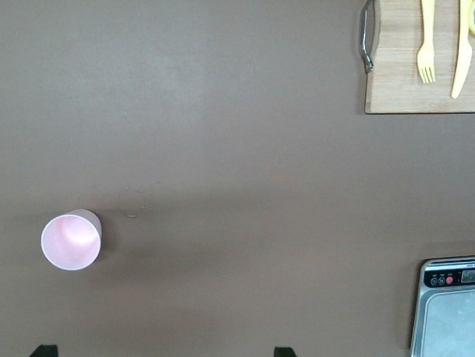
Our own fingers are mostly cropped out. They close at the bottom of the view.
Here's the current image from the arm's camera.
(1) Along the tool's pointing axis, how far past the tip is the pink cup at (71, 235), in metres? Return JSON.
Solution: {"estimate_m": 0.387}
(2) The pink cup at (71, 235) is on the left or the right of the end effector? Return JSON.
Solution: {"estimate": "left"}
